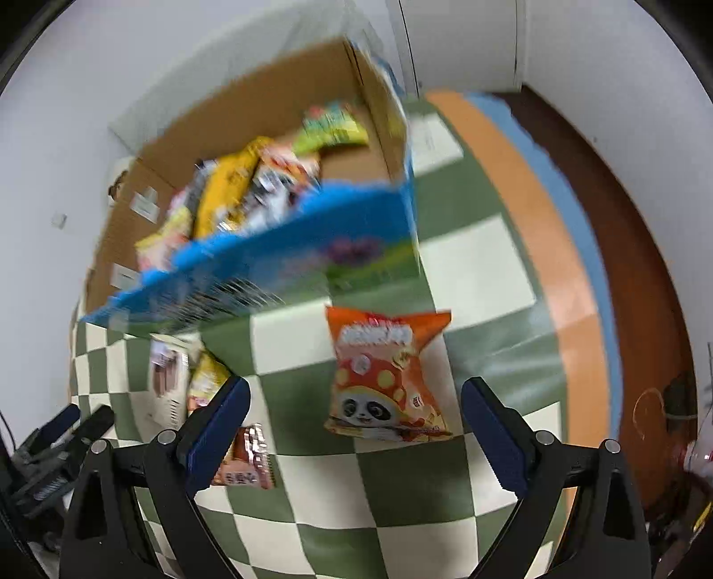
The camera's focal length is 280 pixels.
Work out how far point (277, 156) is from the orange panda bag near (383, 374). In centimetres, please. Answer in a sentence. The direct distance between point (277, 156) and the orange panda bag near (383, 374) works out to 25.0 cm.
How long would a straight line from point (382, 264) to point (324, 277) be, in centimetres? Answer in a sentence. The 3D distance between point (382, 264) and point (324, 277) comes to 4.4 cm.
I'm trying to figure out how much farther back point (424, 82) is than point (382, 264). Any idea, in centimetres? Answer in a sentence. Relative to point (382, 264), point (424, 82) is further back by 116.3 cm.
